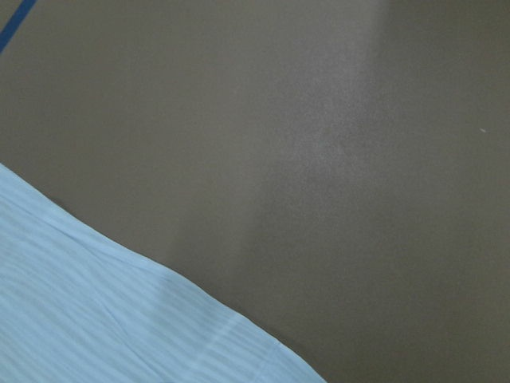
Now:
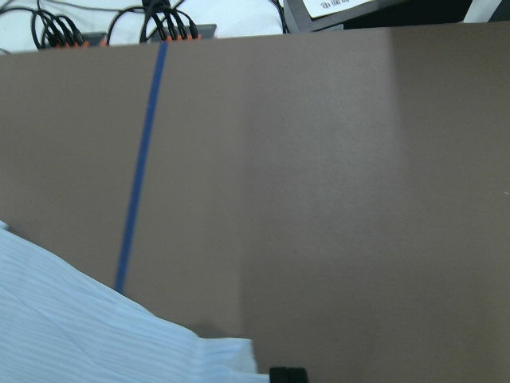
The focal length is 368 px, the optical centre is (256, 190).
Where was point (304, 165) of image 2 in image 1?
[245, 33]
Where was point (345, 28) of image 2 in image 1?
out of view
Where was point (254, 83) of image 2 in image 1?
out of view
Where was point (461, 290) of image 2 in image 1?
[384, 228]
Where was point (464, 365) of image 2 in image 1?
[355, 316]
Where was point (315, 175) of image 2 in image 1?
[255, 47]
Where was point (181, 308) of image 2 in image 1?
[27, 156]
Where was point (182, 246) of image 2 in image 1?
[58, 86]
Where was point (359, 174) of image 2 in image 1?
[309, 61]
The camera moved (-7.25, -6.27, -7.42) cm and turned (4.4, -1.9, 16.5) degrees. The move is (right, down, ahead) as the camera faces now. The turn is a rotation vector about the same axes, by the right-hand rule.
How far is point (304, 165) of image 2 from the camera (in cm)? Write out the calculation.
In image 1: (245, 33)
Lens distortion: small
Corrected for the turn = (245, 33) rotated by (-4.4, 1.9, -16.5) degrees = (218, 73)
Shift in y = 73 - 165 = -92 px
Pixels from centre = 73 - 190 = -117 px
Depth = (focal length * move down - pixels from centre * move ahead) / shift = (368 * (-6.27) - (-117) * (-7.42)) / (-92) = (-2307.36 - 868.14) / (-92) = -3175.5 / (-92) = 34.5 cm
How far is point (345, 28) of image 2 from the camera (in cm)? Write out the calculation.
In image 1: out of view, so can't triangulate
Estimated depth: about 45.3 cm
